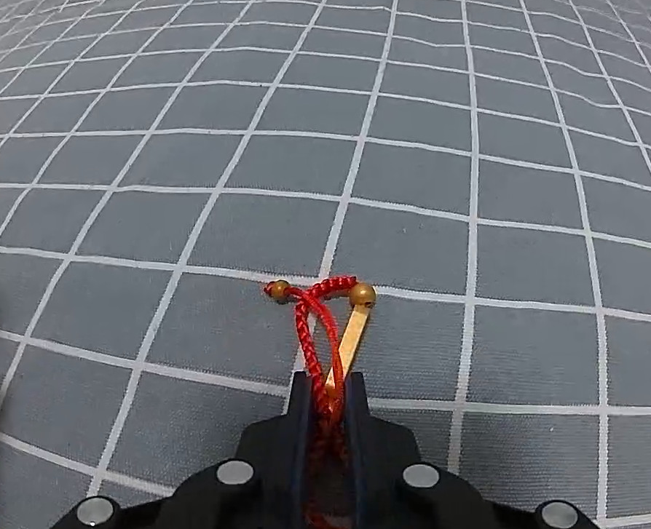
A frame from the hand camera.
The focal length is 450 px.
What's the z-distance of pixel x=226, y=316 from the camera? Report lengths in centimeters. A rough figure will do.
Depth: 14 centimeters.
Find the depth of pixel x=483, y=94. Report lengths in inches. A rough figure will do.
Roughly 8 inches from the viewpoint.
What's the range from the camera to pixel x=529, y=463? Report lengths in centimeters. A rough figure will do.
About 11 centimeters.
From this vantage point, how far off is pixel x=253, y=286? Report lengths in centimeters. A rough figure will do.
Looks like 14 centimeters.
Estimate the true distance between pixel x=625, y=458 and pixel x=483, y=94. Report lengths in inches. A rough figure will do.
approx 7 inches
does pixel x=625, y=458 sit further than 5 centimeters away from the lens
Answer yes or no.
yes
